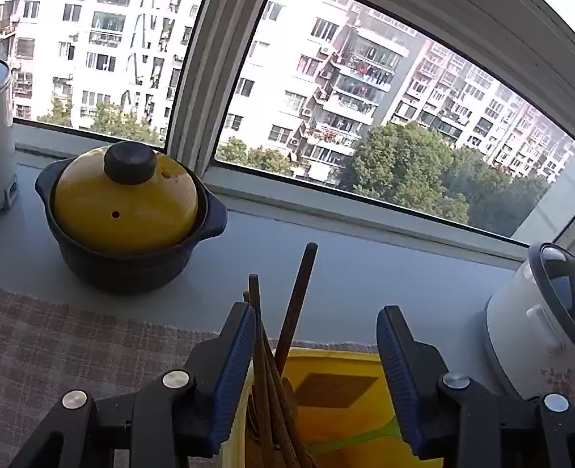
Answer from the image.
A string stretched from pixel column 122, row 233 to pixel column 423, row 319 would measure 15.2 inches.
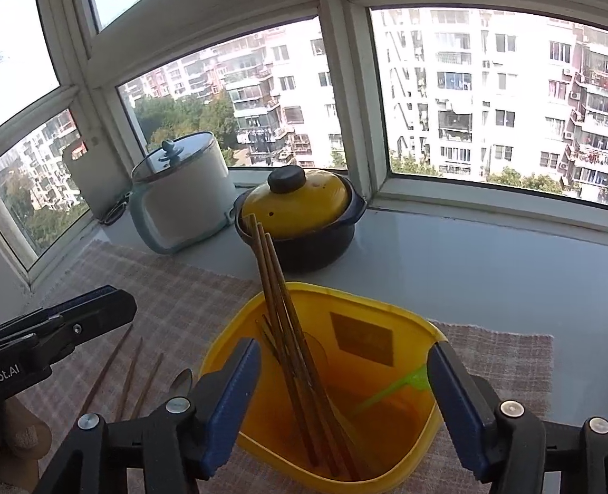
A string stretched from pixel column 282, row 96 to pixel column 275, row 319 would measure 17.4 inches.
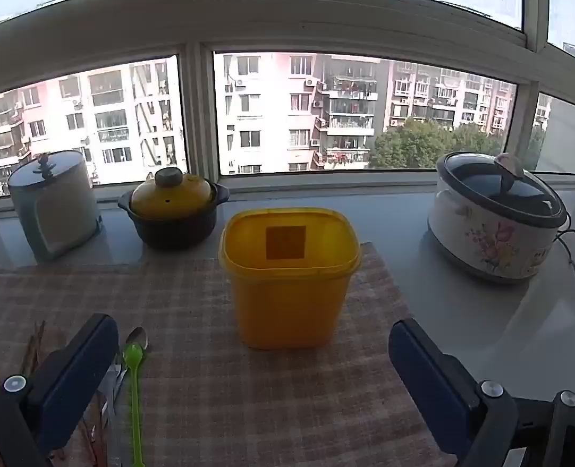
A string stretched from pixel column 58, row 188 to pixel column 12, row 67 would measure 12.4 inches.
